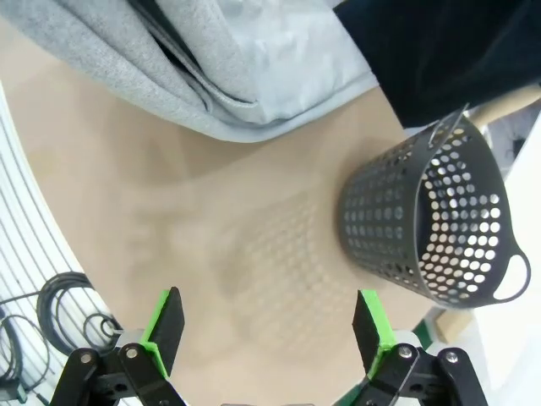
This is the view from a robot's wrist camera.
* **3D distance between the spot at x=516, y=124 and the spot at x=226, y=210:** 344.5 cm.
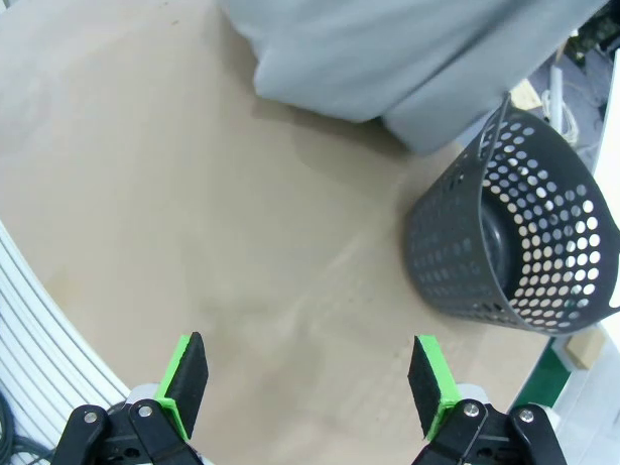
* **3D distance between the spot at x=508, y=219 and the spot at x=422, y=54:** 32.2 cm.
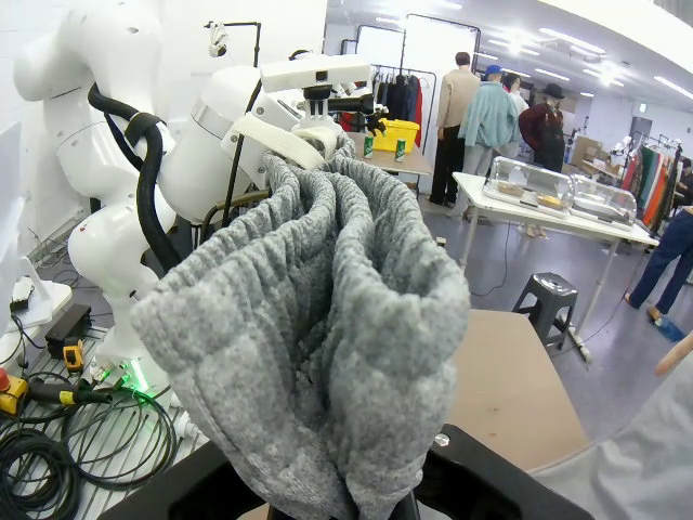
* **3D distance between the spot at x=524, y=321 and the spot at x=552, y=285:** 139.8 cm.
